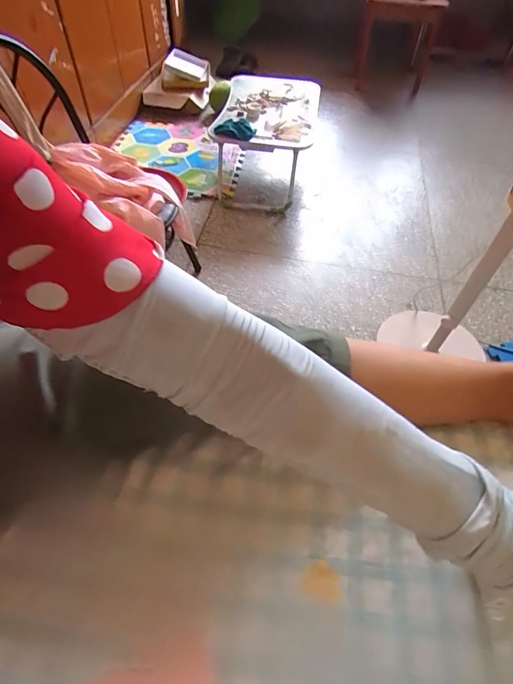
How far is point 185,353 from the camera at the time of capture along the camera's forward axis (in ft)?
0.804

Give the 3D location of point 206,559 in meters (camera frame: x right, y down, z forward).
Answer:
(-0.049, 0.213, 0.381)

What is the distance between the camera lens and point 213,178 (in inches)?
62.39

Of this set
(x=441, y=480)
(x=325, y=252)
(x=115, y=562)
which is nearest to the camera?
(x=441, y=480)

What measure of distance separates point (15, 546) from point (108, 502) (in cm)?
8.9

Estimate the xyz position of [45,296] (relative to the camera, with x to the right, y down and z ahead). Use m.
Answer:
(-0.103, -0.022, 0.191)

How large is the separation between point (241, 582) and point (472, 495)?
227 millimetres

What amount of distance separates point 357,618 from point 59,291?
14.60 inches

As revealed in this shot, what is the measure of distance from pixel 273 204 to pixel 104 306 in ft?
4.620

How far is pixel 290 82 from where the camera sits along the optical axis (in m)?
1.637

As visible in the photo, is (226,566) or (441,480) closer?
(441,480)

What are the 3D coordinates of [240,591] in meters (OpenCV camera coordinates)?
(-0.015, 0.234, 0.367)

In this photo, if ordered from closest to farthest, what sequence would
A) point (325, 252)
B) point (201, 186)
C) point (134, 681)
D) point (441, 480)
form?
point (441, 480) < point (134, 681) < point (325, 252) < point (201, 186)

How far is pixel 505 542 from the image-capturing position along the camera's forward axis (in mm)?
265

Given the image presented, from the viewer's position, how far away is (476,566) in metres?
0.276

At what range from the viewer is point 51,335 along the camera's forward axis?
0.225m

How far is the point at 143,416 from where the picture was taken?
0.414 m

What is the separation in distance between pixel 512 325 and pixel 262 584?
1158 mm

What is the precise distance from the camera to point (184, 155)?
1.701 m

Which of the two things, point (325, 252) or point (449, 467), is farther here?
point (325, 252)

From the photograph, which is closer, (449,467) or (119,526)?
(449,467)

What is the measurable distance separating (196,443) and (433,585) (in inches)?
10.51

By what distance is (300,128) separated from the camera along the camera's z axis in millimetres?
1348
